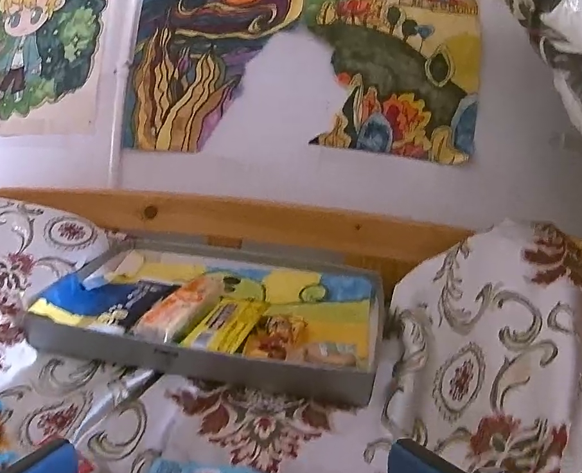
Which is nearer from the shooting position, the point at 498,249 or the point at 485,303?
the point at 485,303

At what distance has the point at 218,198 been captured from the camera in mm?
646

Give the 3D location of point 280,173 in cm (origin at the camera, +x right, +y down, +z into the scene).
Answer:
(-1.4, -9.1, 69.7)

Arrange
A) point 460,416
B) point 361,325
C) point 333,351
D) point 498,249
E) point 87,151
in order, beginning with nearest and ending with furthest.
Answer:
point 460,416
point 333,351
point 498,249
point 361,325
point 87,151

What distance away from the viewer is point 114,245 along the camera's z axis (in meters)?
0.618

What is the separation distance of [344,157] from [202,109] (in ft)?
0.724

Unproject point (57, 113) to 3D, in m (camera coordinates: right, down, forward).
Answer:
(-0.377, -0.220, 0.718)

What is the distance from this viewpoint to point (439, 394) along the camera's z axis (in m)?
0.390

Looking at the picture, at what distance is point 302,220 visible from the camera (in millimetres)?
631

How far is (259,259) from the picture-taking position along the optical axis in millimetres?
637

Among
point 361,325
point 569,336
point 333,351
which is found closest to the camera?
point 569,336

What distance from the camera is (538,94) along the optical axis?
640 mm

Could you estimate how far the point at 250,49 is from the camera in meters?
0.681

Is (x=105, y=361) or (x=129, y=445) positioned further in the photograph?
(x=105, y=361)

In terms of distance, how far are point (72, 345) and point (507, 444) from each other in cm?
39.3

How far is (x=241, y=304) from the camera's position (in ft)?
1.626

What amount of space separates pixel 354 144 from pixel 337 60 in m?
0.129

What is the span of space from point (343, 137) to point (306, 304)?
0.845ft

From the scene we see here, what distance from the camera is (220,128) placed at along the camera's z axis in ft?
2.291

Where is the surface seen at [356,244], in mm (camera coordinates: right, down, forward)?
(86, 9, 625)

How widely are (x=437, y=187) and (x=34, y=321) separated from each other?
0.550 metres

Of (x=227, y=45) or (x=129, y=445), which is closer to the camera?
(x=129, y=445)

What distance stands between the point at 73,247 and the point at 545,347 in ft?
1.725
